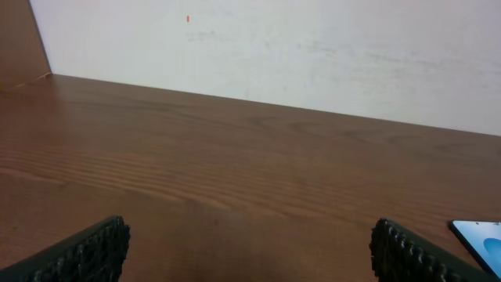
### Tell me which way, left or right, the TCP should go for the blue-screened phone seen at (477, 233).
Right

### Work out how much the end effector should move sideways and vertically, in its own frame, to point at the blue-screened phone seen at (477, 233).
11.1 in right and 6.7 in down

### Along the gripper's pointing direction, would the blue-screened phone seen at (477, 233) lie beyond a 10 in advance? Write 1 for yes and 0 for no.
0

